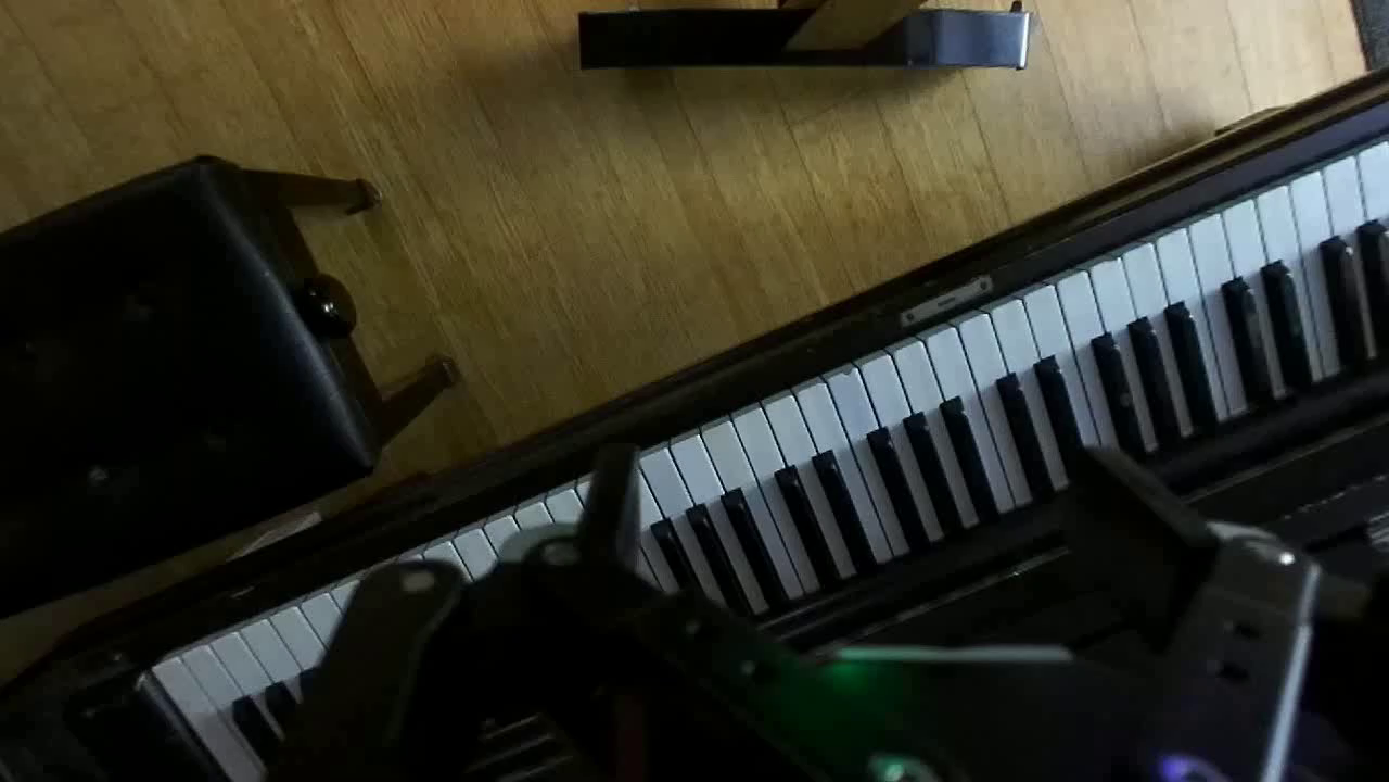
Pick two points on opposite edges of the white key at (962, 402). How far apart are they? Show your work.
Physical span ≈ 13.8 cm
Edges: (938, 330), (1000, 511)
Span in the image = √((1000 − 938)² + (511 − 330)²) = 191 px
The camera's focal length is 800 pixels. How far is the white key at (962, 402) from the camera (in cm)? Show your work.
Depth = focal length × physical span ÷ span in the image = 800 × 13.8 ÷ 191 = 57.8 cm
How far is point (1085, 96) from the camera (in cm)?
120.8
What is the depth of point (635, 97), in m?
1.193
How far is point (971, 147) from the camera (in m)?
1.219
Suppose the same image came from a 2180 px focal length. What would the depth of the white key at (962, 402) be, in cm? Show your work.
Depth = focal length × physical span ÷ span in the image = 2180 × 13.8 ÷ 191 = 157.5 cm
